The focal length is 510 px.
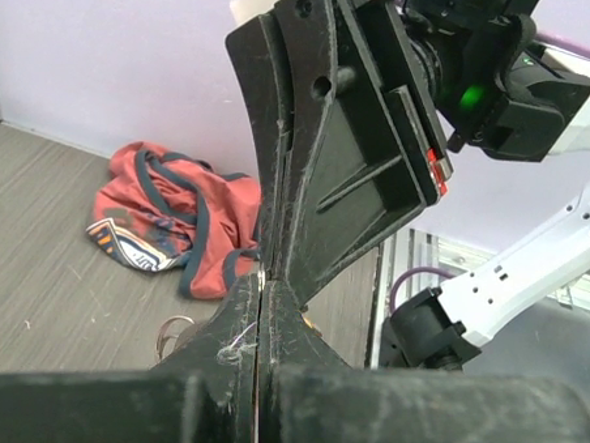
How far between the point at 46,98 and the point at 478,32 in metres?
0.781

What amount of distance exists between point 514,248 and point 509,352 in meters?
0.264

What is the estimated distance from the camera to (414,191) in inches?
8.29

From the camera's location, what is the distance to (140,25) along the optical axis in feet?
2.413

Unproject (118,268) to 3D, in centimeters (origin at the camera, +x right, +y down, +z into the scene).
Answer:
(-23.4, 6.2, 66.1)

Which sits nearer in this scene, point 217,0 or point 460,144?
point 460,144

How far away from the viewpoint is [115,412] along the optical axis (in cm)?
3.3

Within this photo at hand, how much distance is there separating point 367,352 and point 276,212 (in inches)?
20.34

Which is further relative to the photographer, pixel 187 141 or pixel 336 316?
pixel 187 141

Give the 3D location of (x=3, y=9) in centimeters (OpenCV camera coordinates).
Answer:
(-44.9, -32.6, 75.9)

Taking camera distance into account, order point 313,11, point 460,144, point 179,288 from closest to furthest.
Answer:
point 313,11 < point 460,144 < point 179,288

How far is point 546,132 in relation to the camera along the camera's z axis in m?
0.306

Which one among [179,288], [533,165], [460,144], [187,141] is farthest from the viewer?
[187,141]

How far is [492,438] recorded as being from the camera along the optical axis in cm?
3.3

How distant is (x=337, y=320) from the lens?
2.254 feet

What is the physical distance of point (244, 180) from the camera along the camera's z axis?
762mm

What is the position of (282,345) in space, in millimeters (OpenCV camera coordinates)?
(-2, 23, 93)

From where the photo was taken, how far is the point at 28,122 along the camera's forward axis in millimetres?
879

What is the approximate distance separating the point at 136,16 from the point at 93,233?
1.050 feet

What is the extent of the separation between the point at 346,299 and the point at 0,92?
0.682 m

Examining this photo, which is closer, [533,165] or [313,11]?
[313,11]

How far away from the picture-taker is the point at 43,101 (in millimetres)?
846

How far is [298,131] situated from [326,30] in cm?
3.8
